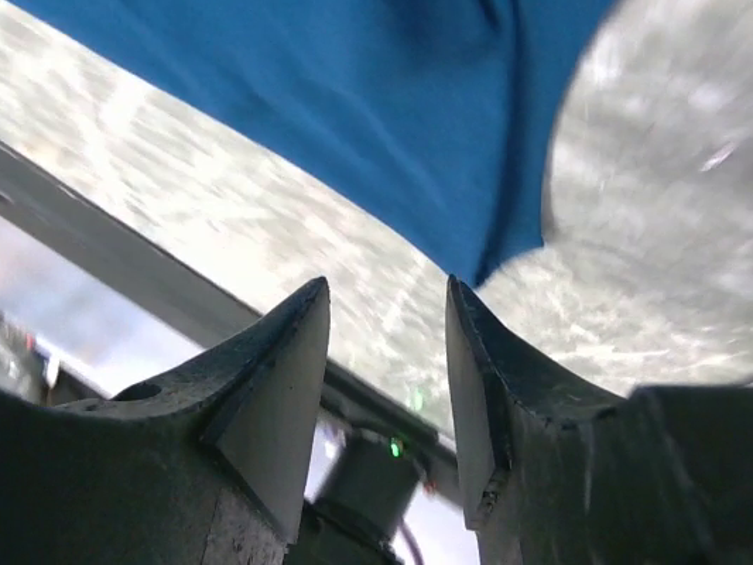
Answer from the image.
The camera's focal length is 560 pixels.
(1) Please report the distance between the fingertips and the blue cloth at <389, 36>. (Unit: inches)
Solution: 2.6
